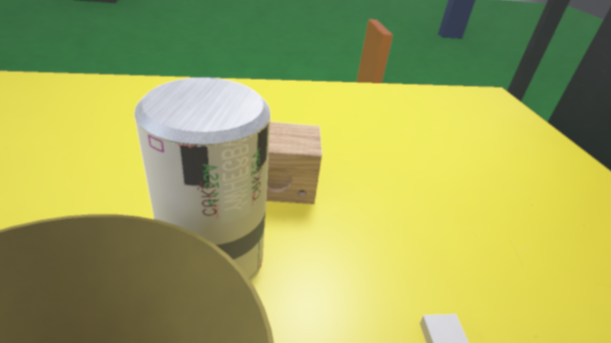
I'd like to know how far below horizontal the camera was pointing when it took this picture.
~36°
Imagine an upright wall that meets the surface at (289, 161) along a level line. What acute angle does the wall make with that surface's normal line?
~90°
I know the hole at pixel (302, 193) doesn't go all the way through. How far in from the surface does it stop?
~0.6cm
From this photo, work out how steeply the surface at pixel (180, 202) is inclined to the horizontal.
~90°
